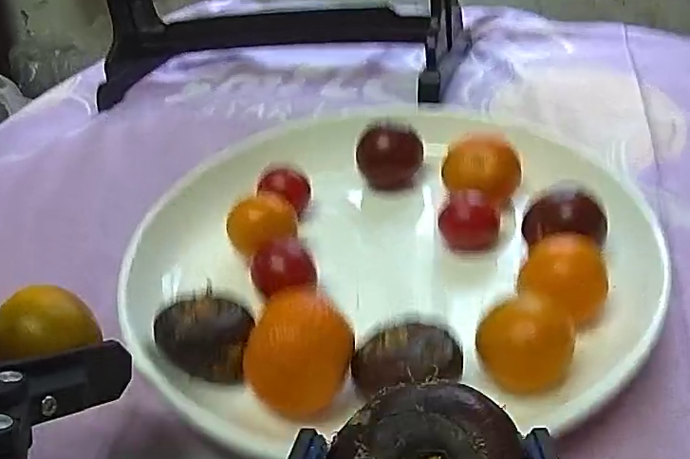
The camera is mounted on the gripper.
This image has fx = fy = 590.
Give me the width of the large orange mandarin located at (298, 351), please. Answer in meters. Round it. Approx. 0.04 m
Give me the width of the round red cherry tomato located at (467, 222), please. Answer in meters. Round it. Approx. 0.03 m
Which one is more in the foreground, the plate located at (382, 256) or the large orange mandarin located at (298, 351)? The large orange mandarin
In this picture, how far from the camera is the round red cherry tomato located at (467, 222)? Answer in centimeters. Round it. Approx. 28 cm
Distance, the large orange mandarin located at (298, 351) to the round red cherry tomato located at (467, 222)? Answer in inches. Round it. Approx. 5 in
